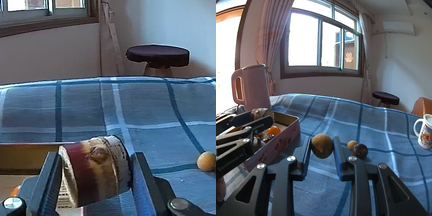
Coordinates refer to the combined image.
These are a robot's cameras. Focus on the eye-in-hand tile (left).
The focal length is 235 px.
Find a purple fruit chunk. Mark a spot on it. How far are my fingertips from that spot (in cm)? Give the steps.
Where the fingertips would meet: pixel (92, 159), depth: about 13.1 cm
Purple fruit chunk: pixel (96, 175), depth: about 10.5 cm
Ahead = object depth - fingertip depth = 10.5 - 13.1 = -2.6 cm
Right of the fingertips: about 0.2 cm
Down from the fingertips: about 0.1 cm
Distance = sqrt(ahead^2 + right^2 + down^2) = sqrt((-2.6)^2 + 0.2^2 + 0.1^2) = 2.6 cm
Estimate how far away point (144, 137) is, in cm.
35.0
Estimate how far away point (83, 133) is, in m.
0.37
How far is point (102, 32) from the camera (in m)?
2.50
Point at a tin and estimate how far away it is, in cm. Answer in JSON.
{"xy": [0, 151], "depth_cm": 26.8}
